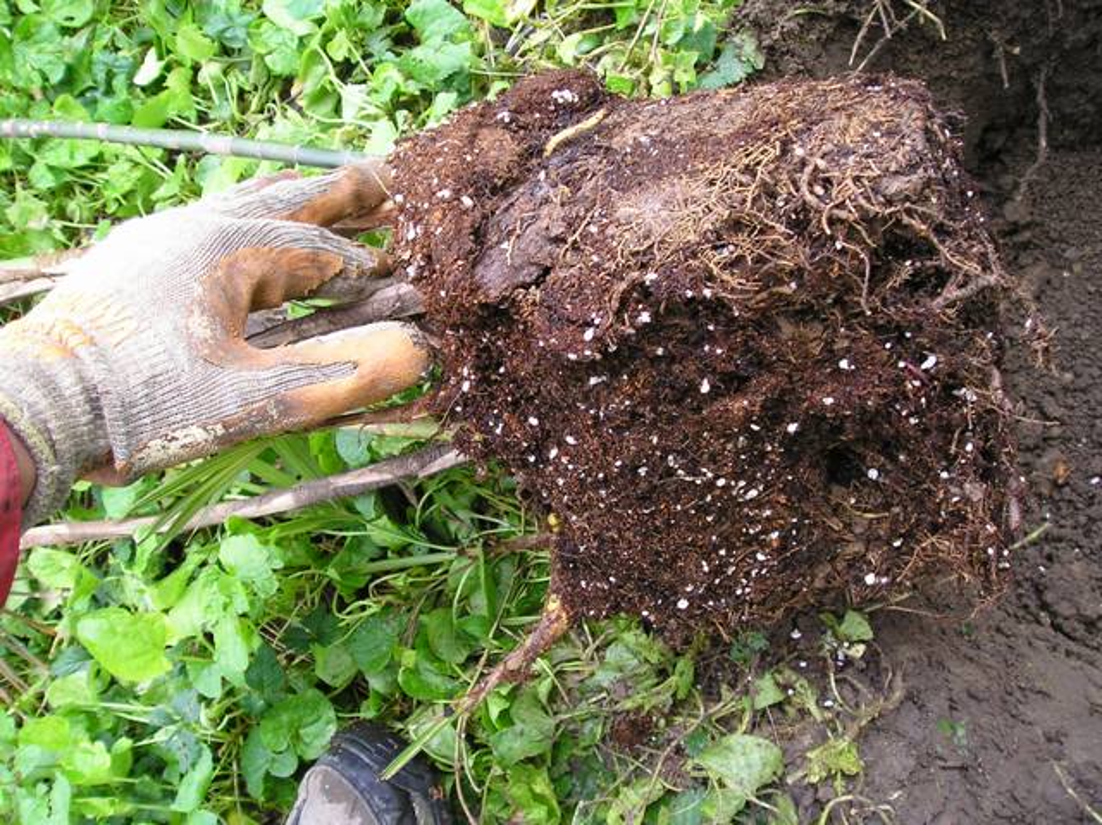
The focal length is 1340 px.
Question: What's the as-the-crow-flies distance from the clump of soil at 724,341 to the green leaf at 126,643? In inches, please. Number only.
Answer: 13.7

Question: Check which of the green leaf at 126,643 and the clump of soil is farther from the camera.
Answer: green leaf

Question: Say whether point 650,66 sits closer to the lens than point 832,205 does. Return a boolean.
Answer: false

